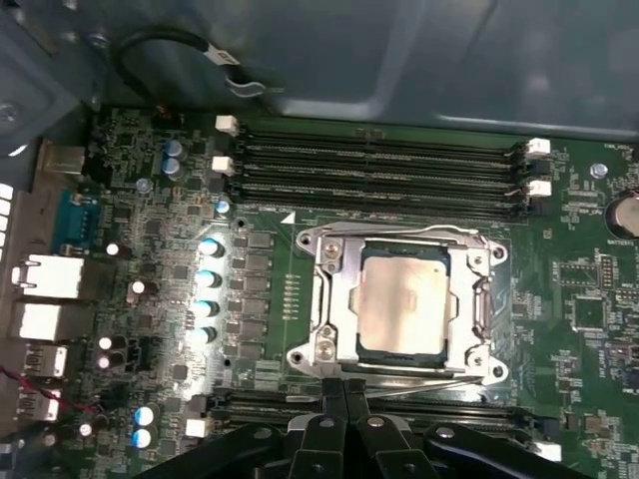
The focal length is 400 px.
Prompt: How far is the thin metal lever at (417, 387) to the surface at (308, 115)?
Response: The distance of the thin metal lever at (417, 387) from the surface at (308, 115) is about 5.6 inches.

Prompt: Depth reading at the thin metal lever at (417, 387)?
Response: The thin metal lever at (417, 387) lies at roughly 7.1 inches from the camera.

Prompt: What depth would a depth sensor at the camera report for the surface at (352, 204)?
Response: Measured from the camera, the surface at (352, 204) is 7.6 inches away.

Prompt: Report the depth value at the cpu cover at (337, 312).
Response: The z-distance from the camera to the cpu cover at (337, 312) is 7.2 inches.

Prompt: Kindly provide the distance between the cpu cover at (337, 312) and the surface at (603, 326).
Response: A string stretched from the cpu cover at (337, 312) to the surface at (603, 326) would measure 5.1 inches.

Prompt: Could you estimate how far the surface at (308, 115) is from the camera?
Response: The surface at (308, 115) lies at roughly 8.0 inches from the camera.

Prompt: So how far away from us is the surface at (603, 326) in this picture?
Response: Relative to the camera, the surface at (603, 326) sits at a depth of 7.4 inches.

